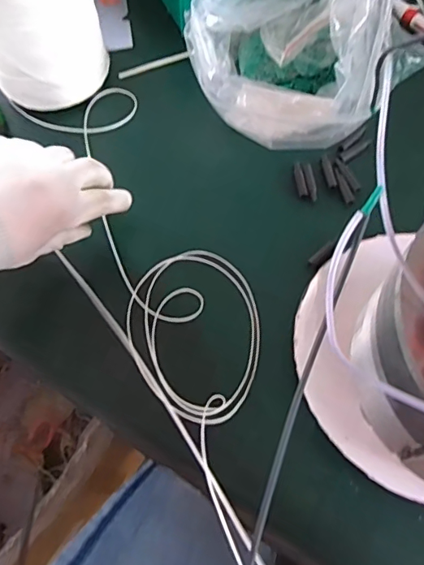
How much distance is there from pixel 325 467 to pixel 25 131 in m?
0.41

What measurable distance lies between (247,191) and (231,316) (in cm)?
12.5

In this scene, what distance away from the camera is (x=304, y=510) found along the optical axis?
13.54 inches

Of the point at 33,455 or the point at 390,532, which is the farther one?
the point at 33,455

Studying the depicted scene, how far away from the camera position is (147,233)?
0.43 meters

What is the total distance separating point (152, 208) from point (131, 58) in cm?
19.1

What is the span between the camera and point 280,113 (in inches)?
17.78

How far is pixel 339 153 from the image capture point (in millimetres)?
462

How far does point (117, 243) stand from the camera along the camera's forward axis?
1.391 ft

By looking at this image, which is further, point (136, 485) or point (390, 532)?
point (136, 485)

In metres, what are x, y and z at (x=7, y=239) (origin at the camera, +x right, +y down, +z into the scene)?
(-0.139, -0.030, 0.331)

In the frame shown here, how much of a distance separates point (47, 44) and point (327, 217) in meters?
0.29

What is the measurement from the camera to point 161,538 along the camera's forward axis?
0.50 m

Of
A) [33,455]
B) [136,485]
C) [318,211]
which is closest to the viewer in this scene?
[318,211]

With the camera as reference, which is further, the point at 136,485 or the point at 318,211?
the point at 136,485

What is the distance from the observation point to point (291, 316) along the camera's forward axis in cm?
39.3

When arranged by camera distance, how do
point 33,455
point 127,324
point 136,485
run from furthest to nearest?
point 33,455 → point 136,485 → point 127,324

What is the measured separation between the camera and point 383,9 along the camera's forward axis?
1.436 feet

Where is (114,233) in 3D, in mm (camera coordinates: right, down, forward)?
(-85, -43, 427)

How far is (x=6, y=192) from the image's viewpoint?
327 mm

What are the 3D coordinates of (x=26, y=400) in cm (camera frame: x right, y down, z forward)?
(-36.8, 23.2, 98.3)

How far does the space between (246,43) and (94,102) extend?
169 mm

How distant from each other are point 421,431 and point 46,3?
0.42 metres
